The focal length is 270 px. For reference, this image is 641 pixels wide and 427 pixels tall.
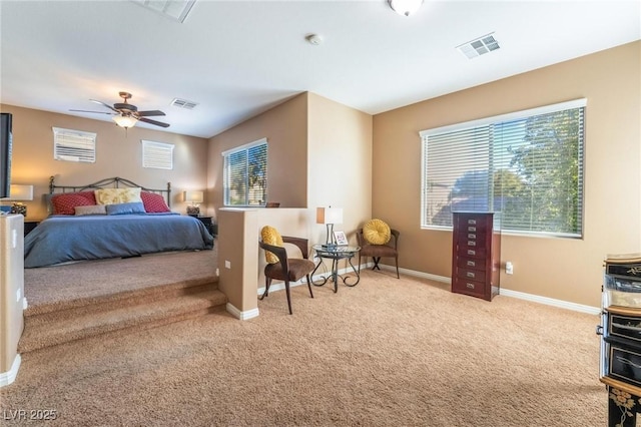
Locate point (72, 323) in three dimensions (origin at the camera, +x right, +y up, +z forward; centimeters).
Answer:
(-219, -97, 237)

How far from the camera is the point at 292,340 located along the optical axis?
2.39m

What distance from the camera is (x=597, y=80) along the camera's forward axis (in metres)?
2.98

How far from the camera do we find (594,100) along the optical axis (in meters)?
3.00

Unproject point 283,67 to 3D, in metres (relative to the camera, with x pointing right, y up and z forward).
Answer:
(-0.46, 1.85, 3.39)

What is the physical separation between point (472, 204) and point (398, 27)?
2.64m

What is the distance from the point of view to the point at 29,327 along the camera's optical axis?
2.23 metres

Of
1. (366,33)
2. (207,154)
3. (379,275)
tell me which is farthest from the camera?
(207,154)

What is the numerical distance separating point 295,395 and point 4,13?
4.05m

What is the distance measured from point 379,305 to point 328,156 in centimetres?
243

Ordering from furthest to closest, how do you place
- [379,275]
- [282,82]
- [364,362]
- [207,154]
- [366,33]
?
[207,154] > [379,275] > [282,82] > [366,33] > [364,362]

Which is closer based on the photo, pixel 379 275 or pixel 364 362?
pixel 364 362

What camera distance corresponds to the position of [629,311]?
1.08 meters

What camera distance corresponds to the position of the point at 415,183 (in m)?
4.55

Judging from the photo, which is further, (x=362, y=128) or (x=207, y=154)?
(x=207, y=154)

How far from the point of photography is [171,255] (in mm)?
4531

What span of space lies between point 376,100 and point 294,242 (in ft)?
8.86

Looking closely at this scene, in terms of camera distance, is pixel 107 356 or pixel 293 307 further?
pixel 293 307

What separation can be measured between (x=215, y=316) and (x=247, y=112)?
377 centimetres

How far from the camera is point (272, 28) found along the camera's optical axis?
104 inches

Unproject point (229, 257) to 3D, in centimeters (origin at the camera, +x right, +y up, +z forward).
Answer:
(-103, -49, 304)

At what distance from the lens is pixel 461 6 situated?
2314mm

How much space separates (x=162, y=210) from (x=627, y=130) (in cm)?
760
